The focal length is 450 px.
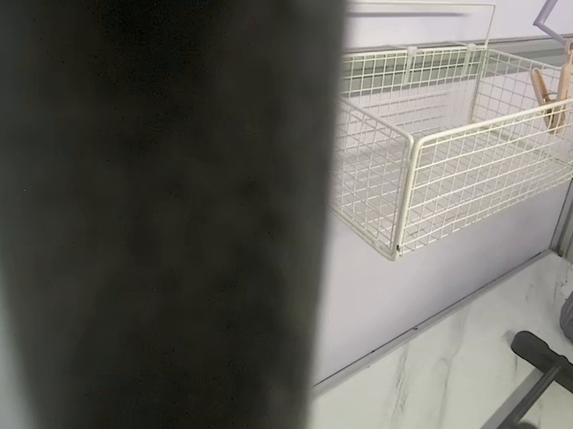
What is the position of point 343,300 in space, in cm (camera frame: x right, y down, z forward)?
(7.6, 10.1, 57.7)

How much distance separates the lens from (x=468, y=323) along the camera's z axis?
684 mm

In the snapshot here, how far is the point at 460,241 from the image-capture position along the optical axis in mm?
678

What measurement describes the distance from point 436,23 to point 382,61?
0.102 metres

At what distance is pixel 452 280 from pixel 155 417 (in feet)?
2.344

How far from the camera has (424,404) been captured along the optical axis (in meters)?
0.568

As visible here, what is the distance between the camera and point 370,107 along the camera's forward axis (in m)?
0.447

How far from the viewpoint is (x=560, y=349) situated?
0.640 metres

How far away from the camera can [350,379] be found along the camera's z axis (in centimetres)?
60.1

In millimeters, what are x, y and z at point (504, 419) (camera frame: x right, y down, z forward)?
(274, 240, 546)

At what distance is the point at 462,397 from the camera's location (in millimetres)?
575

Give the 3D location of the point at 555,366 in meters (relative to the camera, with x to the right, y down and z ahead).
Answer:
(0.376, 0.198, 0.598)

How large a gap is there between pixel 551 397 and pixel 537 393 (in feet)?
0.064

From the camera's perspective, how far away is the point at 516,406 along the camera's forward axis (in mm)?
563

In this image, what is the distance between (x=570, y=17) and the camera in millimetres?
582

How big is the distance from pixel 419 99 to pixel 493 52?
91 millimetres
